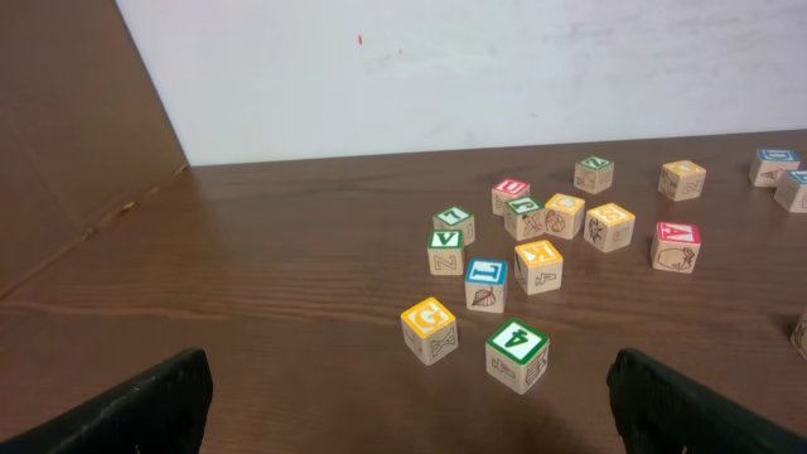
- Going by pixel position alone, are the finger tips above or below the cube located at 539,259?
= Below
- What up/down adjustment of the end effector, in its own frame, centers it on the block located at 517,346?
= Down: 4.3 inches
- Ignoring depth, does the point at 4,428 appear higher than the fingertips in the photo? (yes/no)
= No
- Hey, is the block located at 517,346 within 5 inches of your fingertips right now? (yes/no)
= No
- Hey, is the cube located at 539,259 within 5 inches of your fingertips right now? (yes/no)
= No
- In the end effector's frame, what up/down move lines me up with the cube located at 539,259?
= Down: 3.8 inches
